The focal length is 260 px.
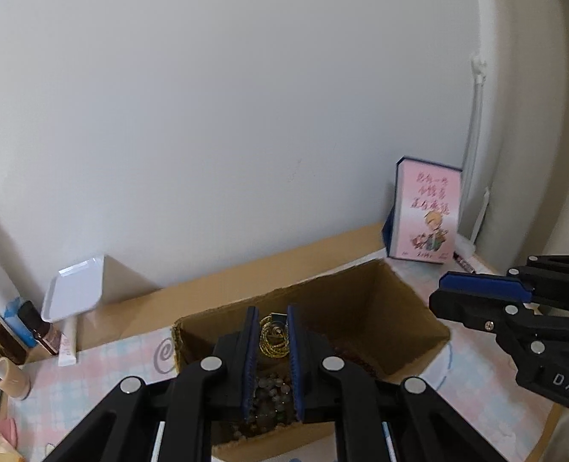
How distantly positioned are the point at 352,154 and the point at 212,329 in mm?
337

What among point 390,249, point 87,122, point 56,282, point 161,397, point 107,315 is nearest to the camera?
point 161,397

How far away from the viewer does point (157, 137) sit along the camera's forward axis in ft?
0.857

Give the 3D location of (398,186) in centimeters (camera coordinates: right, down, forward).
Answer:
(17.3, -7.0, 36.9)

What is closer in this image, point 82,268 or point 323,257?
point 82,268

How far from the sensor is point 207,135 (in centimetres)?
28.8

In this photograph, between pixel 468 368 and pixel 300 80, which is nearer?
pixel 468 368

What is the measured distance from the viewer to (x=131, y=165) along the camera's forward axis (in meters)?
0.261

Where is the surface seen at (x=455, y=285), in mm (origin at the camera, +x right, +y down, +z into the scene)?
(99, 29, 125)

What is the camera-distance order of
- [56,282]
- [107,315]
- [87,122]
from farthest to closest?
[107,315]
[56,282]
[87,122]

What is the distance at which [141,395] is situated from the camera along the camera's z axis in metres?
0.056

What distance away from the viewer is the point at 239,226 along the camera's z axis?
14.62 inches

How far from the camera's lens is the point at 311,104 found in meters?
0.327

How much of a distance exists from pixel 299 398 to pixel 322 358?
0.018 m

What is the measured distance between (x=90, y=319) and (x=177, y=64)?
354 mm

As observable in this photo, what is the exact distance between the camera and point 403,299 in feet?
0.641

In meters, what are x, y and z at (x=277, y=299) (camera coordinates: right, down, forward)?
(-0.005, 0.051, 0.189)

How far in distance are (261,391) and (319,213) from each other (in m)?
0.293

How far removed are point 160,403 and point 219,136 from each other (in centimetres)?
29.1

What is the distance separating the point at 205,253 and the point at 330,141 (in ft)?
0.805

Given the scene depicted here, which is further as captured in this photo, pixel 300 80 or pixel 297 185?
pixel 297 185

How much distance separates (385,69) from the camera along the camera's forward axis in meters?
0.342

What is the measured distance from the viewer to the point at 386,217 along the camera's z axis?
0.513 m
